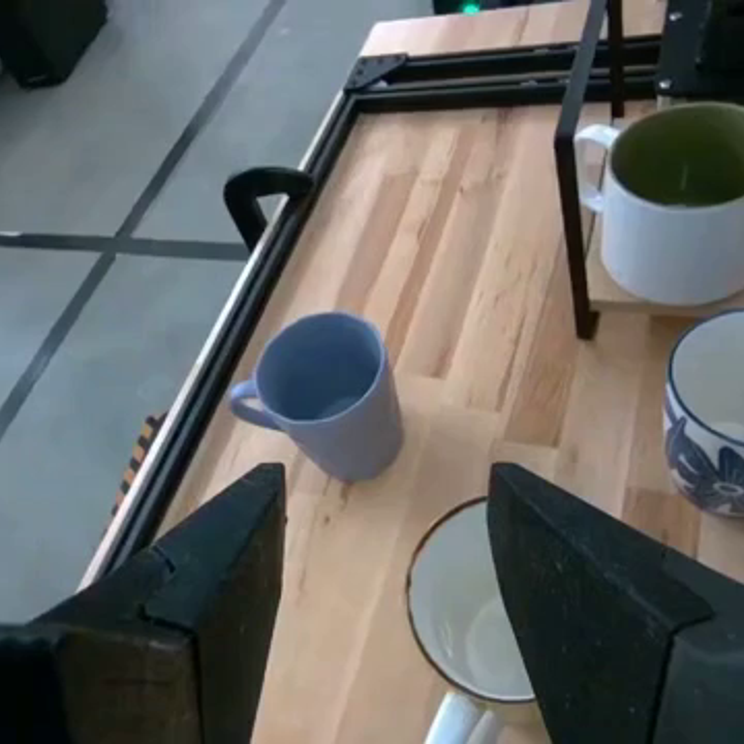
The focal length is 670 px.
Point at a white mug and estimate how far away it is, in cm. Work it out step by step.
Location: (687, 153)
Endpoints: (674, 106), (702, 302)
Apparent size = sqrt((702 - 674)^2 + (302 - 106)^2) = 198 px
True size ≈ 12.4 cm
Depth = focal length * true size / apparent size = 670 * 12.4 / 198 = 42.0 cm
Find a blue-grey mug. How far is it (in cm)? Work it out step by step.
Location: (319, 385)
Endpoints: (267, 347), (402, 432)
Apparent size = sqrt((402 - 267)^2 + (432 - 347)^2) = 160 px
True size ≈ 10.9 cm
Depth = focal length * true size / apparent size = 670 * 10.9 / 160 = 45.6 cm
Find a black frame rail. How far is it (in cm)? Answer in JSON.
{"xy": [387, 81], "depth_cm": 74.5}
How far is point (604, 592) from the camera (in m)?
0.071
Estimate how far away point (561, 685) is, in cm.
8.1
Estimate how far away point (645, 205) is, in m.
0.379
